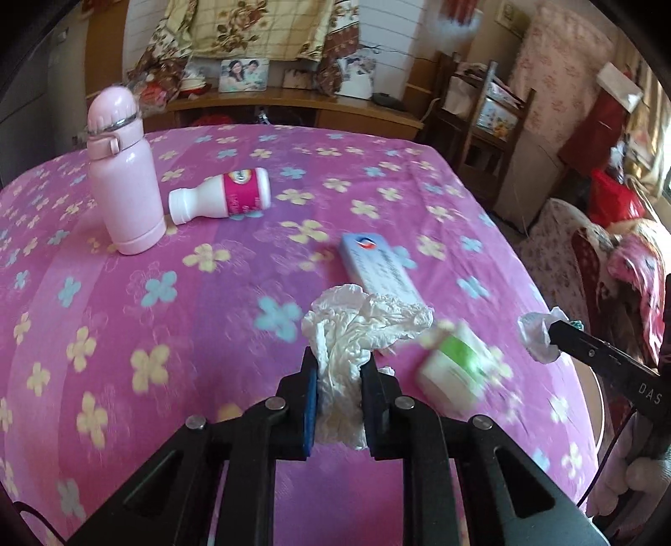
How far back from the lens is the surface at column 131, row 278? (Unit: centimeters) -> 18.9cm
Depth to the surface at column 539, row 279, please. (Unit: centimeters) -> 72.5cm
What distance is there between the surface at column 409, row 242 and the surface at column 289, row 497? (Unit: centimeters) -> 28.0cm
Is the surface at column 459, row 314 more distant from the camera than 46cm? -> No
What distance separates the surface at column 379, row 219 from the surface at column 178, row 322? (Unit: centimeters) -> 25.1cm
